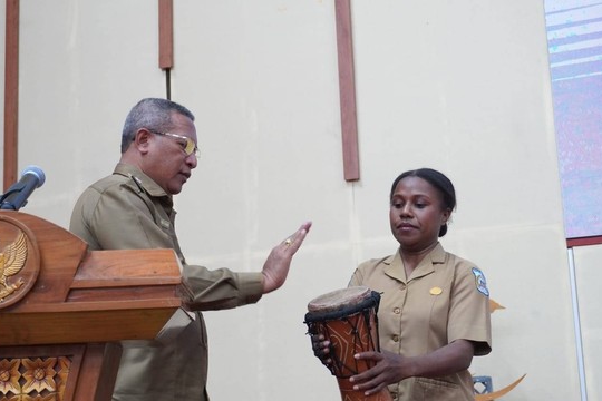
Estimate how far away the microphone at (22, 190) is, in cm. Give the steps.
Edges: (41, 168), (5, 209)
Actual span across the line of sight ≈ 12.7 cm
Apparent span = √((41 - 5)² + (209 - 168)²) = 55 px
Focal length ≈ 880 px
Distance from the camera = focal length · actual span / apparent span = 880 · 12.7 / 55 = 203.2 cm
